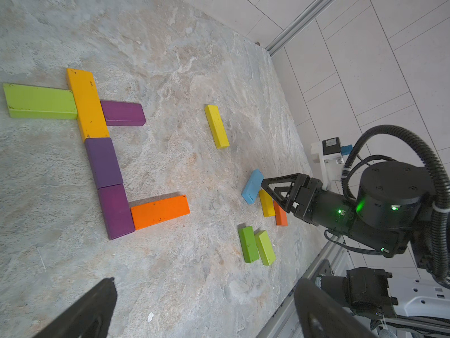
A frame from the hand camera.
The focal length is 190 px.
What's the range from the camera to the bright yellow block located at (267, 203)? About 43.1 centimetres
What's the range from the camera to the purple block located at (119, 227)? About 22.2 centimetres
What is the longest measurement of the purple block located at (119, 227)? About 5.7 centimetres
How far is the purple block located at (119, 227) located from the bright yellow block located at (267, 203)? About 31.9 centimetres
